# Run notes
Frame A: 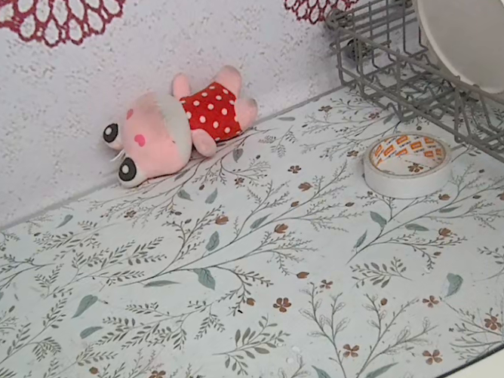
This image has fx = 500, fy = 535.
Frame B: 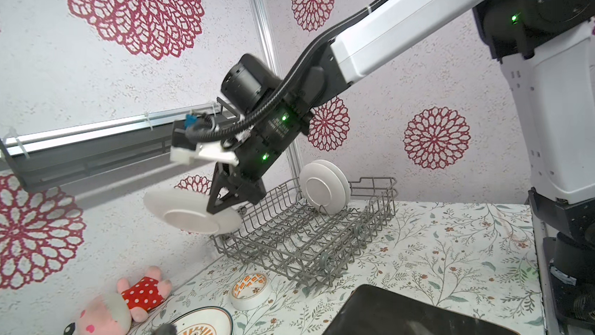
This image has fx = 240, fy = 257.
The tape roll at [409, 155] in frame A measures 0.09m across.
